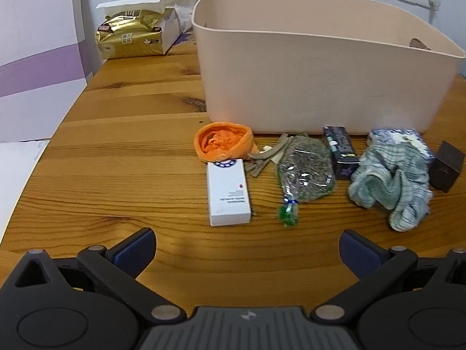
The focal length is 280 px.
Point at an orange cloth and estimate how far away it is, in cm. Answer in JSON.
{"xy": [218, 141], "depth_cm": 26.0}
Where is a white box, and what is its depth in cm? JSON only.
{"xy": [226, 178], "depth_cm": 23.1}
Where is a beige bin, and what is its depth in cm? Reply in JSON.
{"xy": [288, 60], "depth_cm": 21.3}
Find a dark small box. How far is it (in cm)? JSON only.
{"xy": [344, 160], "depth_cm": 23.6}
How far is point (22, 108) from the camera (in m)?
0.58
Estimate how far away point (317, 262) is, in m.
0.19
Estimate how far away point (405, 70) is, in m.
0.22
